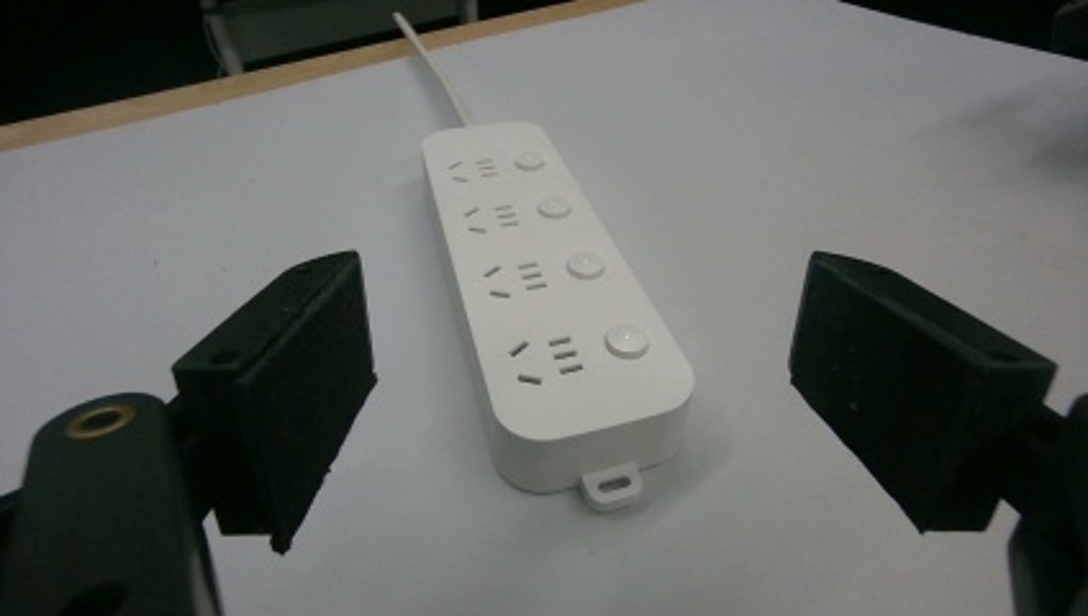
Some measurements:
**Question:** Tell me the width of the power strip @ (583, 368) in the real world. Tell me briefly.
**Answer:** The estimated width of the power strip @ (583, 368) is 6.7 cm.

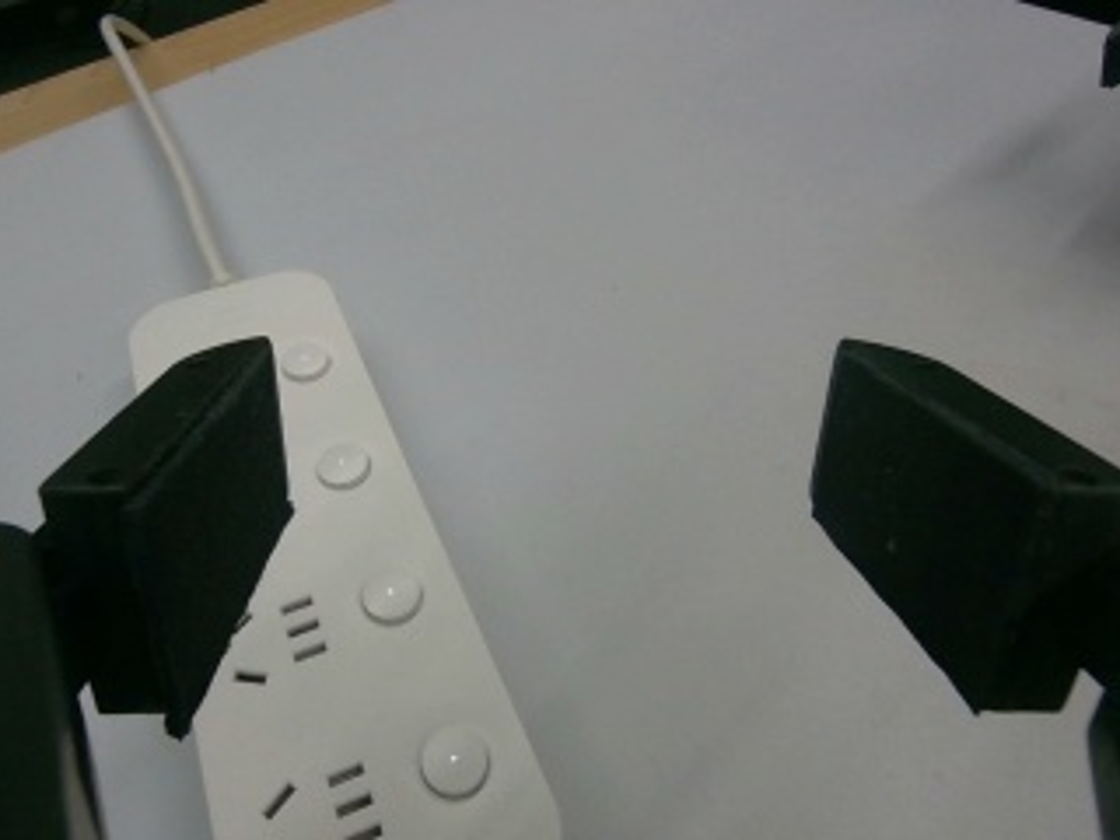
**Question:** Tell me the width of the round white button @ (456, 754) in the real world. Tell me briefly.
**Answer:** The estimated width of the round white button @ (456, 754) is 1.4 cm.

